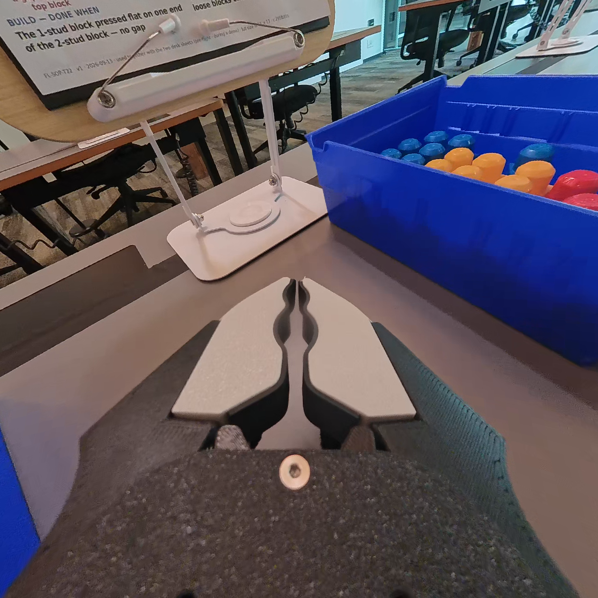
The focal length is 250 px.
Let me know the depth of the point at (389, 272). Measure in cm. Approximately 25 centimeters
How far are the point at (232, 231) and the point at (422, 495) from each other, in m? Approximately 0.34 meters
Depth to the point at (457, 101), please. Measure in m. Approximately 0.30 meters
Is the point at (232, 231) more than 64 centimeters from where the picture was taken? No
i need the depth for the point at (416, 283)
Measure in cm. Approximately 24 centimeters
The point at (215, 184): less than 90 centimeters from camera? No
